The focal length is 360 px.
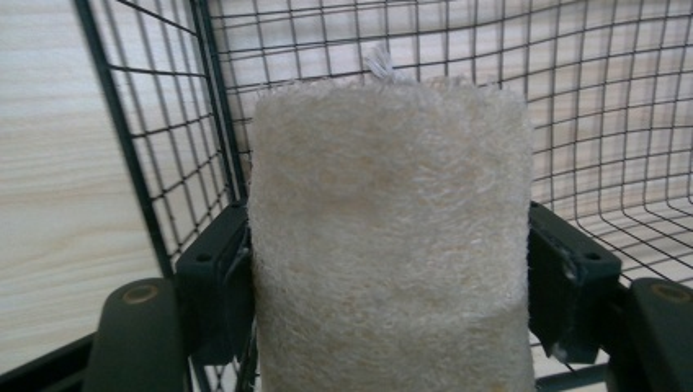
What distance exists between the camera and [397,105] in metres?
0.059

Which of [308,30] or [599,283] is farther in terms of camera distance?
[308,30]

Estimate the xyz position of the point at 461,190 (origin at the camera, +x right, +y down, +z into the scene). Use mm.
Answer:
(20, -1, 63)

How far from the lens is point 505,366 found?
0.068 meters

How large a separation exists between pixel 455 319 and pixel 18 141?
172mm

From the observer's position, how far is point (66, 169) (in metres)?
0.144

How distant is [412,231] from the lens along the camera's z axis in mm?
63

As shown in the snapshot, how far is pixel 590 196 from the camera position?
18.4 cm

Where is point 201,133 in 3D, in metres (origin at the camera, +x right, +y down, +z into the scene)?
(-0.060, -0.026, 0.147)

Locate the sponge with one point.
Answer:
(388, 237)

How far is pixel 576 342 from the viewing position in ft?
0.233

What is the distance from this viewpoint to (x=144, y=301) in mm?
63

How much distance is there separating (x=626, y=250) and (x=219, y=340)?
0.730 ft

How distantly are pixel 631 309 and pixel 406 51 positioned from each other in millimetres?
123

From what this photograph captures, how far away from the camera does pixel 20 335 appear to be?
16.1 cm

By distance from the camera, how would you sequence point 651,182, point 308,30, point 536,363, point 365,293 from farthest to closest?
point 536,363 > point 651,182 > point 308,30 > point 365,293

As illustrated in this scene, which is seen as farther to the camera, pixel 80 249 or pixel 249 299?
pixel 80 249

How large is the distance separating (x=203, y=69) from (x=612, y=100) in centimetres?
18.7
